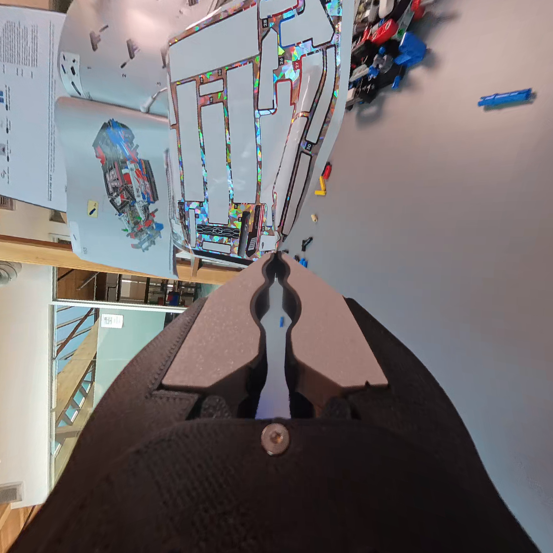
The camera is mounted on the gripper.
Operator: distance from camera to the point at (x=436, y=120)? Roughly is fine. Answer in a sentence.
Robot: I'd estimate 7 inches.
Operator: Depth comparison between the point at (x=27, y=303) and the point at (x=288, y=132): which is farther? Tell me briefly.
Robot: The point at (x=27, y=303), I'd say.
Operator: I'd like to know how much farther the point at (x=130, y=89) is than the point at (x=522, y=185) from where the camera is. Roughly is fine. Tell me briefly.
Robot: About 8 inches.
